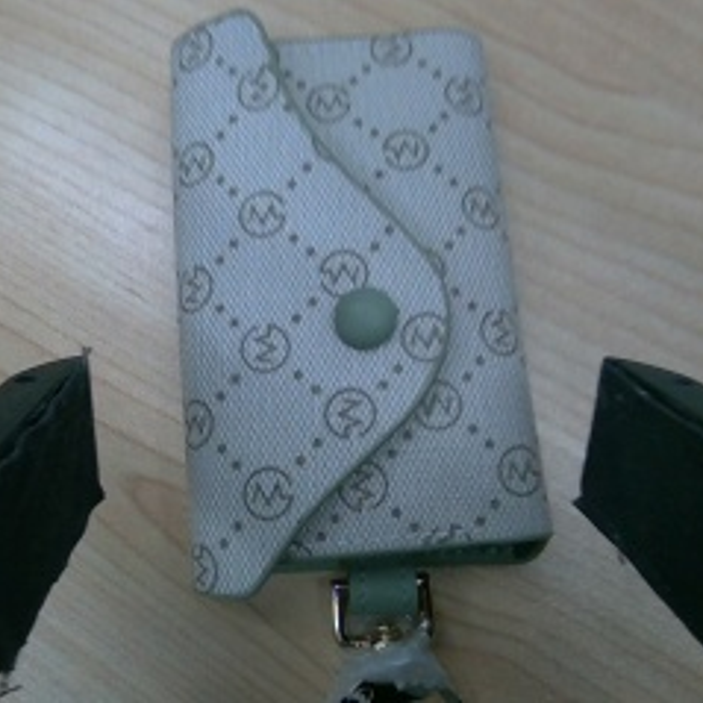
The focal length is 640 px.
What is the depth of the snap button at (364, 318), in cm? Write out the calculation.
Real size ≈ 1.1 cm
Opposite edges: (343, 340), (387, 296)
Size in the image = √((387 - 343)² + (340 - 296)²) = 62 px
Distance from the camera = focal length × real size / size in the image = 640 × 1.1 / 62 = 11.4 cm
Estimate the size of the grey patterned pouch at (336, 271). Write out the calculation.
Real size ≈ 10.0 cm
Opposite edges: (307, 42), (374, 564)
Size in the image = √((374 - 307)² + (564 - 42)²) = 526 px
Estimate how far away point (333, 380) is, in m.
0.109
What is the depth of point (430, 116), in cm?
12.3
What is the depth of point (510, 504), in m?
0.107
